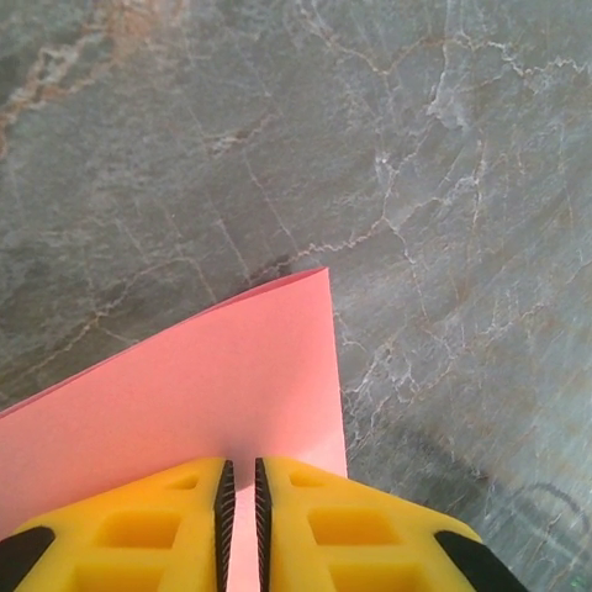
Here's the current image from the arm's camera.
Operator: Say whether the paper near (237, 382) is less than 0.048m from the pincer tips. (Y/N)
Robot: Y
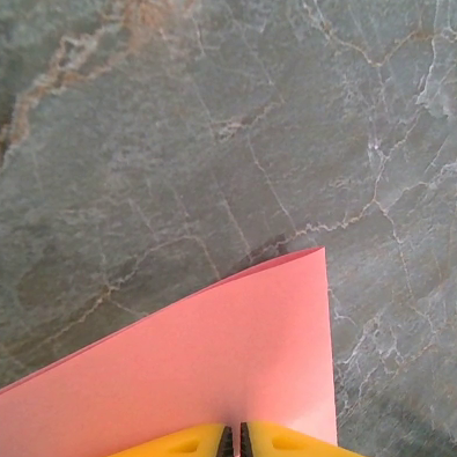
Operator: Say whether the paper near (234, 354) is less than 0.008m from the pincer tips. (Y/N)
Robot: N
